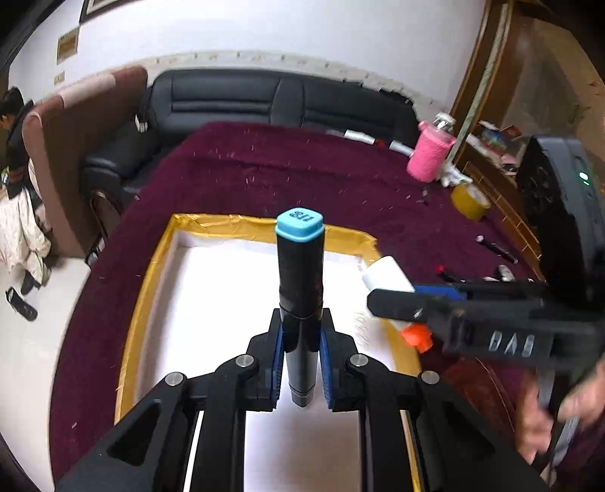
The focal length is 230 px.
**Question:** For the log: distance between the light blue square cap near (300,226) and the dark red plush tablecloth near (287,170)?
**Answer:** approximately 0.354 meters

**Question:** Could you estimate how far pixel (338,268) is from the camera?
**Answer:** approximately 0.254 meters

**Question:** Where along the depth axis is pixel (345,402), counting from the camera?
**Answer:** approximately 0.064 meters

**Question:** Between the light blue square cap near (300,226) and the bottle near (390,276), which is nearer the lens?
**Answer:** the light blue square cap

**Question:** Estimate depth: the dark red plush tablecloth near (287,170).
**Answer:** approximately 0.396 meters

